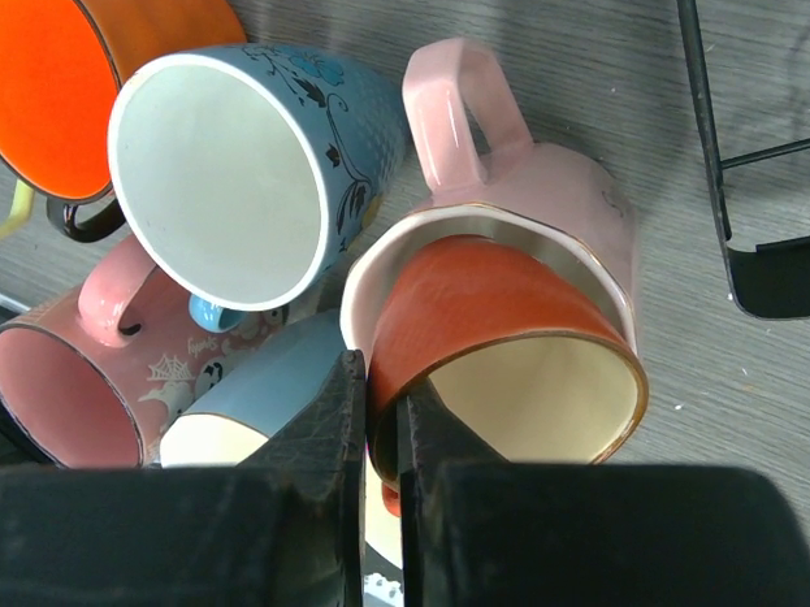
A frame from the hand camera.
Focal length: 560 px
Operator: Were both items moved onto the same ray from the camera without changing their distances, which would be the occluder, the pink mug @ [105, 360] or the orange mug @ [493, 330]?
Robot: the orange mug
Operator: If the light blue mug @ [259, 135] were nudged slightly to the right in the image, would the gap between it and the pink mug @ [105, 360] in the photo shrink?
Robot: no
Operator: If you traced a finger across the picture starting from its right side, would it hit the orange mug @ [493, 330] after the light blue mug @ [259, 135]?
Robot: no
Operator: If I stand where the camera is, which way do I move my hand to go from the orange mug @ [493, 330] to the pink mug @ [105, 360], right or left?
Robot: left
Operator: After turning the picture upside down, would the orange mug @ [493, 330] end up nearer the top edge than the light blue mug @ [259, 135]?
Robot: yes
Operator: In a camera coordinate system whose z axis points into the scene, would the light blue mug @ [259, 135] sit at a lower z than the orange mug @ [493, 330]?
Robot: no
